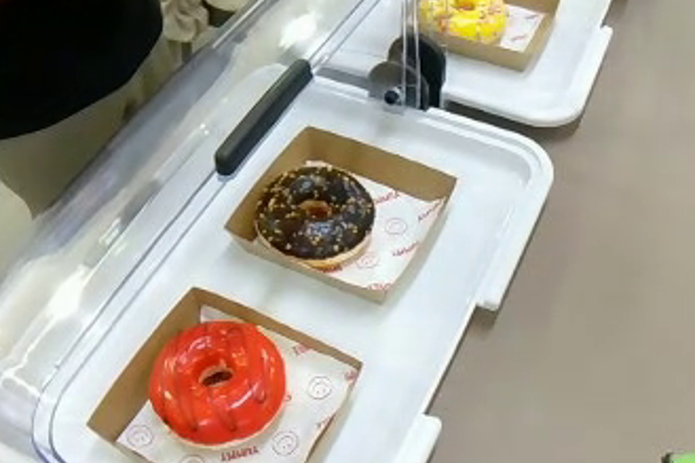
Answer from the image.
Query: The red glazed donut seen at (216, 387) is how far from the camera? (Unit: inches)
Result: 19.2 inches
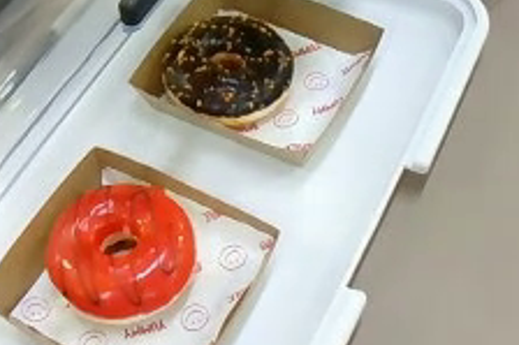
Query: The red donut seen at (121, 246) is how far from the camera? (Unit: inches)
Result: 19.8 inches
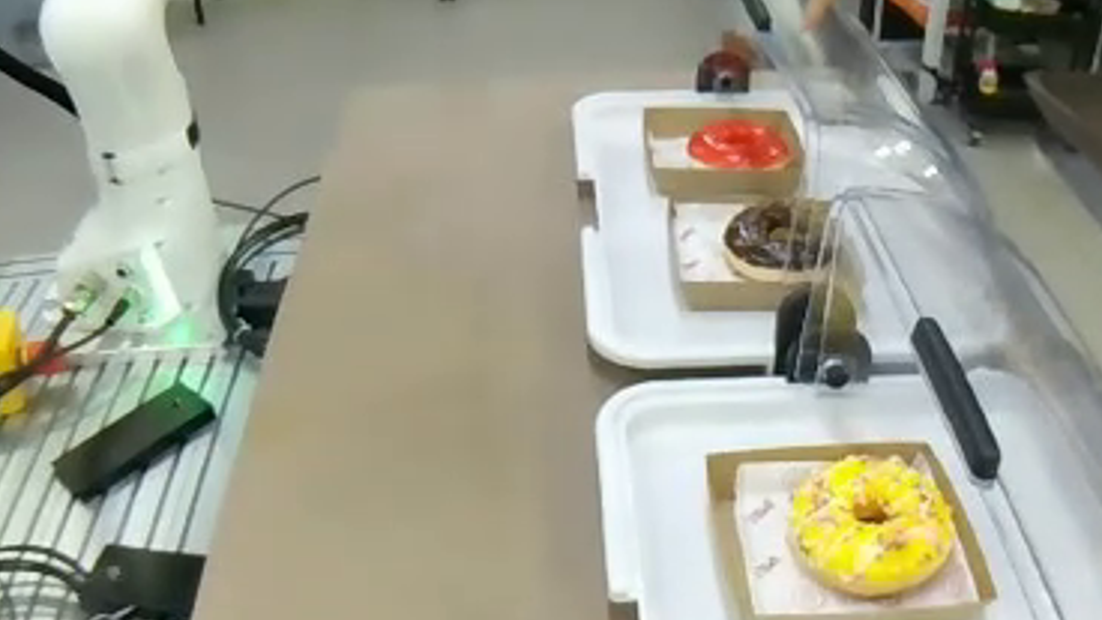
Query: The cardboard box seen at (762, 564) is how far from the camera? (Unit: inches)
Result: 24.2 inches
